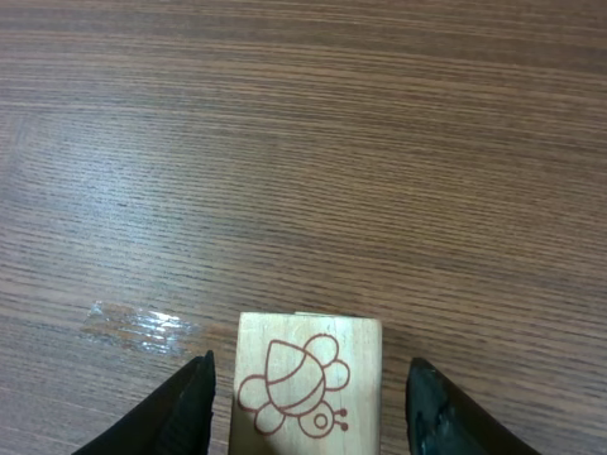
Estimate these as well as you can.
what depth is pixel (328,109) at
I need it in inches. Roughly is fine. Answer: The camera is 8 in from pixel (328,109).
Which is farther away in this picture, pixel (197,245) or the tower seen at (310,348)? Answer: The more distant is pixel (197,245).
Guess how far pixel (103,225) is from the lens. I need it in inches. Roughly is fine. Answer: About 8 in.
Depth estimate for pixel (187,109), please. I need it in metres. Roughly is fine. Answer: 0.21 m from the camera.
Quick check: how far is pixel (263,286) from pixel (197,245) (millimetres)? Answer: Roughly 36 mm.
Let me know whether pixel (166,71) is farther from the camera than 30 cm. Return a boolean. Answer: False
